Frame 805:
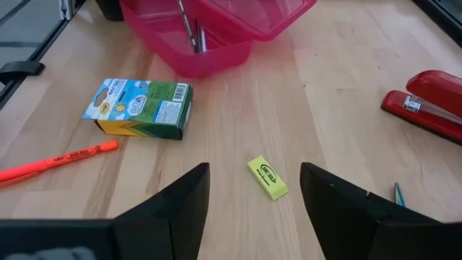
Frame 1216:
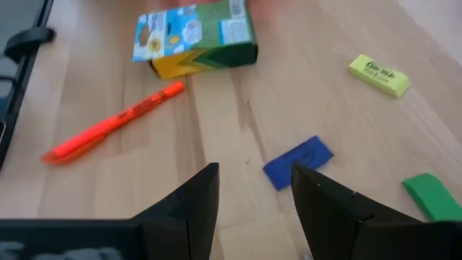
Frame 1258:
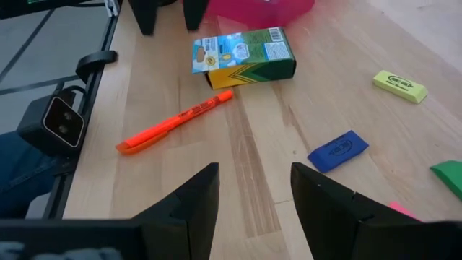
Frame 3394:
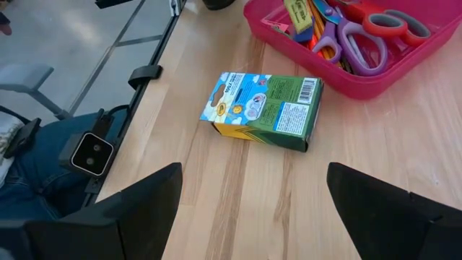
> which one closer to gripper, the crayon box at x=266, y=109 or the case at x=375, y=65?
crayon box
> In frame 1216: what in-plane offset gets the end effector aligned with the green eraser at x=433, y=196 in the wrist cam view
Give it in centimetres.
right by 12.2, down by 3.8
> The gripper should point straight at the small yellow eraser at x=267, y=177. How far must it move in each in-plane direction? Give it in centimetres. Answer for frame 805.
right by 2.8, down by 7.9
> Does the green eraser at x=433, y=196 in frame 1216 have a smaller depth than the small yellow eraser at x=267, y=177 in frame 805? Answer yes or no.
yes
